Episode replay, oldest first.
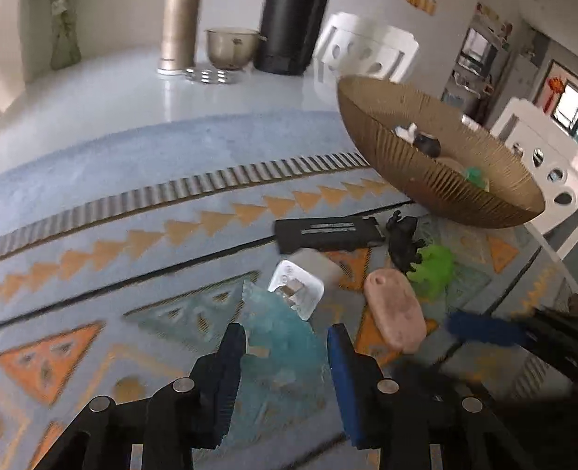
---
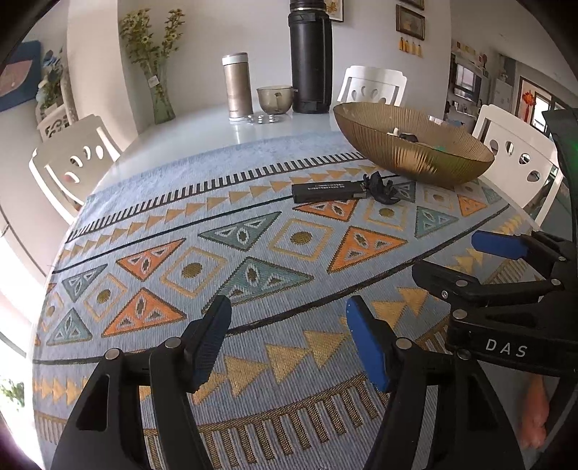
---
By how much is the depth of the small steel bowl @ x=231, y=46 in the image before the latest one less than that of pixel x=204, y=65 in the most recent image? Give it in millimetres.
212 mm
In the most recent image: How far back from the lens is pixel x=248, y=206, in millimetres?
roughly 232 mm
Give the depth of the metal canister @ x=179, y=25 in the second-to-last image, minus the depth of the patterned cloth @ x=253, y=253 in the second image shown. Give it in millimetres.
180 mm
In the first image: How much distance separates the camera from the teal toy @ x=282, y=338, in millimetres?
roughly 101 mm
